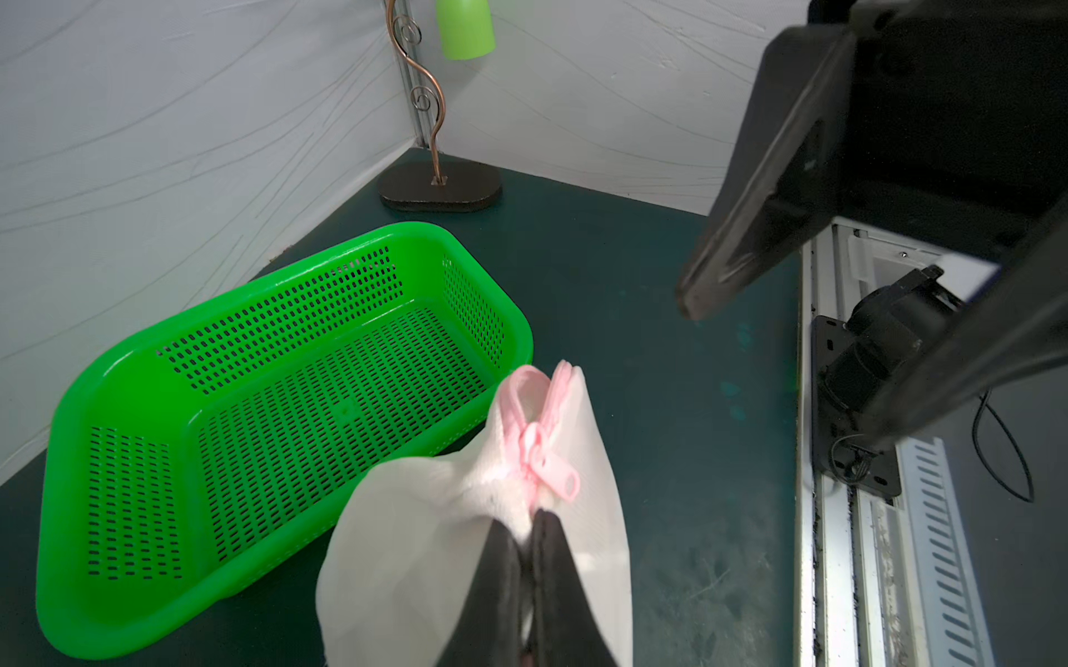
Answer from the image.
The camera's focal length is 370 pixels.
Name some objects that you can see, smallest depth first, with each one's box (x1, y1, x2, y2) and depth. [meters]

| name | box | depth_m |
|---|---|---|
| green plastic basket | [37, 222, 532, 659] | 0.381 |
| green desk lamp | [378, 0, 501, 212] | 0.554 |

